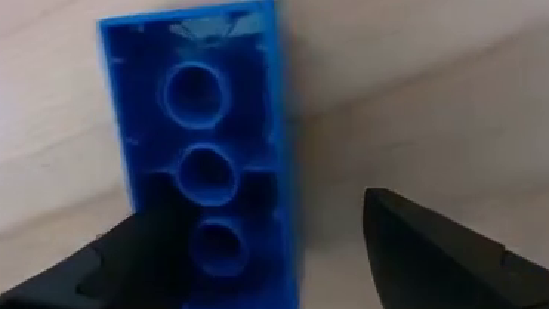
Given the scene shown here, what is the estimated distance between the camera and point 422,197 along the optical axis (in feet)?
0.375

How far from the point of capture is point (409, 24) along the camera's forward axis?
4.00 inches

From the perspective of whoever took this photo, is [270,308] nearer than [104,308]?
No

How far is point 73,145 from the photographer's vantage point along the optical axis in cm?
11.7

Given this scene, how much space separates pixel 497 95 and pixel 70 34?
96mm

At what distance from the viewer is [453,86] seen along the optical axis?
0.346 feet

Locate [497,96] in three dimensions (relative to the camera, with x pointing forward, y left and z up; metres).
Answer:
(0.106, -0.046, 0.012)

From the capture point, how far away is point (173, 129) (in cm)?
9.8

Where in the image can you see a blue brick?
(203, 153)

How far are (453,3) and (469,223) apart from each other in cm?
5.0

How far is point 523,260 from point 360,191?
43 mm

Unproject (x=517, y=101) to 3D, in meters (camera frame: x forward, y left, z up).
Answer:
(0.106, -0.050, 0.011)

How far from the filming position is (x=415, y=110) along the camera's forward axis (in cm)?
10.8

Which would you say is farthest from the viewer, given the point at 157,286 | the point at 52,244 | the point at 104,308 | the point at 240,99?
the point at 52,244

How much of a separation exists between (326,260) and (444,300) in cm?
4.7

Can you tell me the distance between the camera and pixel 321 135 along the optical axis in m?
0.111

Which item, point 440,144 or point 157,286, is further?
point 440,144

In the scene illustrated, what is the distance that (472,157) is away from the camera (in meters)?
0.110
